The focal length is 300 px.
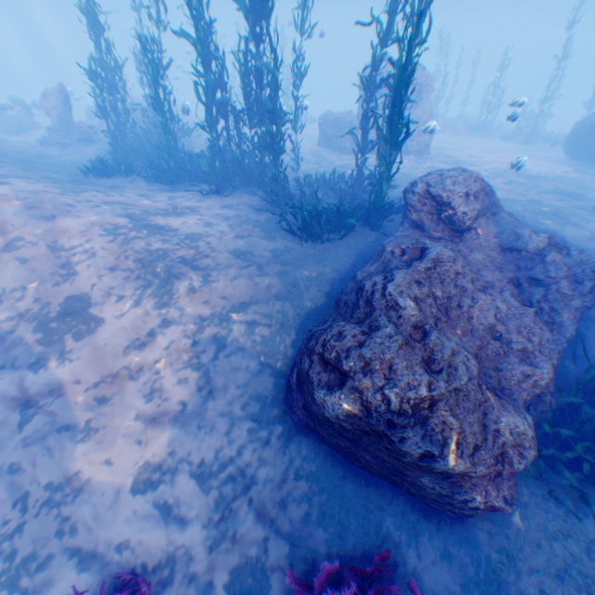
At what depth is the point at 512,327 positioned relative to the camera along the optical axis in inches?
199

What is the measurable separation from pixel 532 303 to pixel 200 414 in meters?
6.14

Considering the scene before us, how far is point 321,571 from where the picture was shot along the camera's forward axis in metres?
3.54

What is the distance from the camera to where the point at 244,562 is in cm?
403

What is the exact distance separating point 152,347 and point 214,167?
7445 mm

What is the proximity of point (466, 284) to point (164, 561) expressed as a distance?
6206 mm

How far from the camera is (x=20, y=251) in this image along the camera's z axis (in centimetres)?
622

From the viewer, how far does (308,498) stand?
14.5ft

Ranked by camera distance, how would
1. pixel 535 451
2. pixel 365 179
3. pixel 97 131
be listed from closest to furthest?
pixel 535 451 → pixel 365 179 → pixel 97 131

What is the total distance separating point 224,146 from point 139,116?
9.68m

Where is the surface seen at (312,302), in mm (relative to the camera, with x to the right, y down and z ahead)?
(324, 108, 6277)

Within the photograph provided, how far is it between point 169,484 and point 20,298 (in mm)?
4685

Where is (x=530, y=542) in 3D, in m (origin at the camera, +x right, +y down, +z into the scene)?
(3.05, 3.20, 3.89)

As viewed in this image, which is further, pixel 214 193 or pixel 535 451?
pixel 214 193

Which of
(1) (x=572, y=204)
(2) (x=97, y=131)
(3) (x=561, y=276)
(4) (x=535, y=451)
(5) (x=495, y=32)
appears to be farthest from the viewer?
(5) (x=495, y=32)

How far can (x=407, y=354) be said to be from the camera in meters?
3.85

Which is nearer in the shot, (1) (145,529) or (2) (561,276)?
(1) (145,529)

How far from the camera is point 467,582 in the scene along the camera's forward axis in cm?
364

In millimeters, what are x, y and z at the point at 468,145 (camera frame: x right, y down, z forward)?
(12257, -10921, 21375)

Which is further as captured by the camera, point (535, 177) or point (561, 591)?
point (535, 177)

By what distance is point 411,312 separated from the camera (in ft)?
13.6

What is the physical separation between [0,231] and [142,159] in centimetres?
885

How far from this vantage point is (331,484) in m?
4.50
